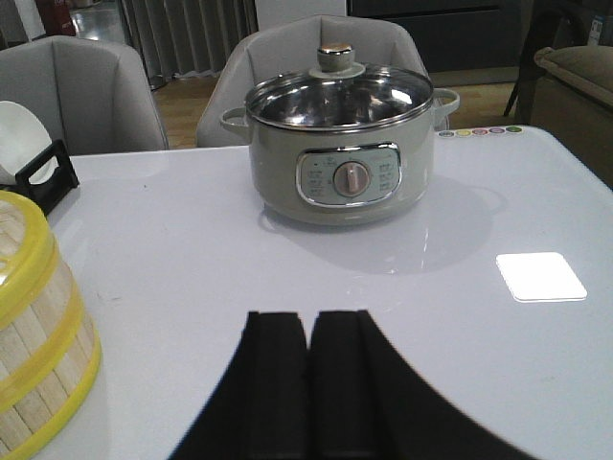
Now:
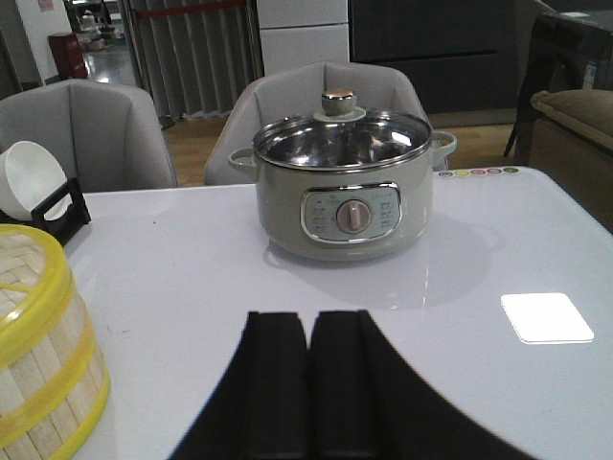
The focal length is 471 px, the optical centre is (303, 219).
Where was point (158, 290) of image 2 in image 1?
[150, 257]
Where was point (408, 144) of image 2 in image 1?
[409, 102]
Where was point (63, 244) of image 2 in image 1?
[49, 209]
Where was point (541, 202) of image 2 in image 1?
[545, 163]
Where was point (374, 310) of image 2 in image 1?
[371, 276]
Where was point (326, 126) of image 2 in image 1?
[322, 83]
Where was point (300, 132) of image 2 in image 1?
[295, 90]
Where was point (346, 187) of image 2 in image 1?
[343, 148]
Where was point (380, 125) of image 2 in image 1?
[380, 82]
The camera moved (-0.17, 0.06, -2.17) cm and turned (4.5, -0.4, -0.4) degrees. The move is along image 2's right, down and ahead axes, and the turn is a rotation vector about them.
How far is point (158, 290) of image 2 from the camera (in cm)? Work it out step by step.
In image 1: (150, 257)
Lens distortion: small
Without the rotation = (150, 257) rotated by (-4.5, 0.4, 0.4) degrees = (152, 293)
Disparity in x = 152 - 158 = -6 px, too small to triangulate
Depth by eye ≈ 59.5 cm
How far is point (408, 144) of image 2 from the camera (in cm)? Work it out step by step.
In image 1: (409, 102)
Lens distortion: small
Without the rotation = (409, 102) rotated by (-4.5, 0.4, 0.4) degrees = (411, 141)
Disparity in x = 411 - 408 = 3 px, too small to triangulate
Depth by eye ≈ 59.8 cm
